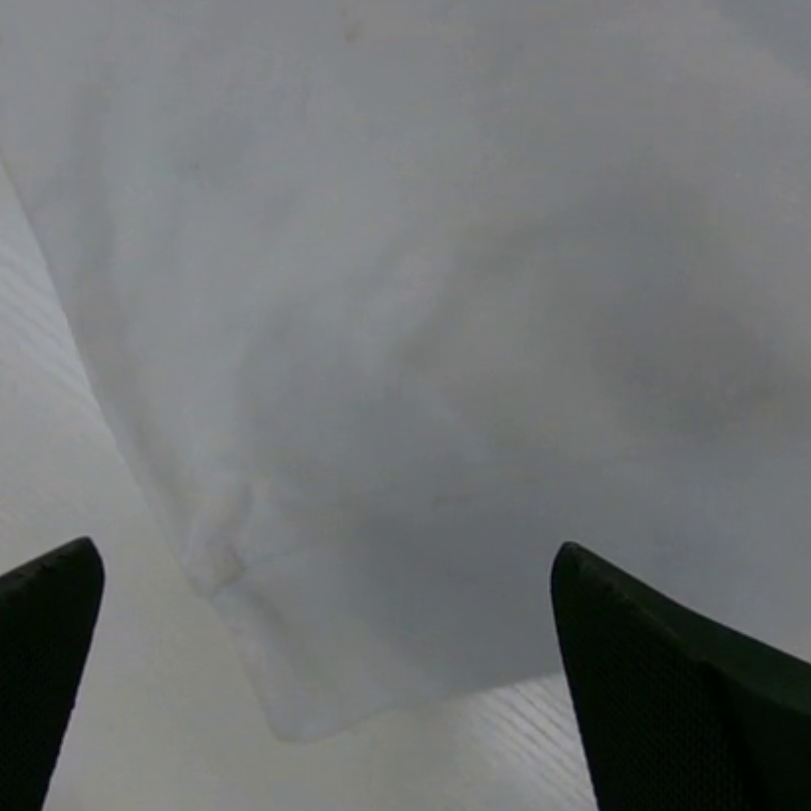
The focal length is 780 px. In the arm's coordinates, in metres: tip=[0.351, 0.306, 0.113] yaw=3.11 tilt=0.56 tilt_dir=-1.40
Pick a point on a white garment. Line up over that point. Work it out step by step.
White garment: pixel (449, 284)
Going straight down, the gripper lands at: (377, 422)
Error right in the picture ≈ 0.021 m
Error up in the picture ≈ 0.042 m
Picture right, in the arm's axes = (cos(yaw), sin(yaw)) = (cos(3.11), sin(3.11)) = (-1.000, 0.032)
Picture up, in the arm's axes = (-sin(yaw), cos(yaw)) = (-0.032, -1.000)
Move = error right * picture right + error up * picture up = 0.021 * (-1.000, 0.032) + 0.042 * (-0.032, -1.000) = (-0.022, -0.041) m
Goal = tip + move = (0.351, 0.306) + (-0.022, -0.041) = (0.329, 0.265) m
Length of the move = sqrt((-0.022)^2 + (-0.041)^2) = 0.047 m
Lined up to begin with (within 0.02 m)? 0.047 >= 0.02, so no
